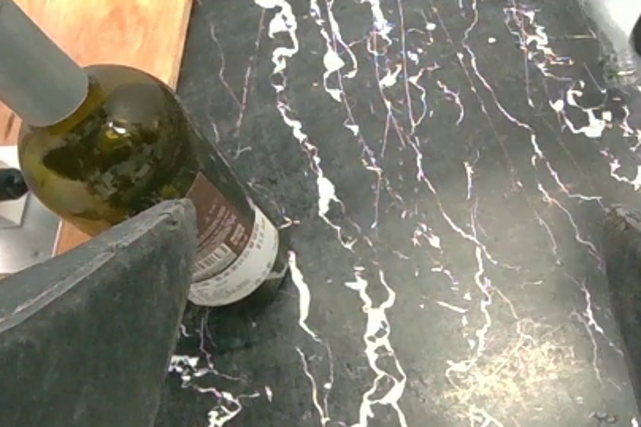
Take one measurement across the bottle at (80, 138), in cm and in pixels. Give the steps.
True size ~ 6.6 cm
Edge pixels: (41, 200), (127, 67)
Size in the image = sqrt((127 - 41)**2 + (200 - 67)**2) = 158 px
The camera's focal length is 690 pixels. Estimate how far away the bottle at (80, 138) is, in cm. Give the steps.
Depth = focal length * true size / size in the image = 690 * 6.6 / 158 = 28.8 cm
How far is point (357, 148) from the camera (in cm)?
49.1
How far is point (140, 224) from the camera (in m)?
0.126
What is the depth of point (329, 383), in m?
0.419
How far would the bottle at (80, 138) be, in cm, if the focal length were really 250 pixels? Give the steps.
Depth = focal length * true size / size in the image = 250 * 6.6 / 158 = 10.4 cm
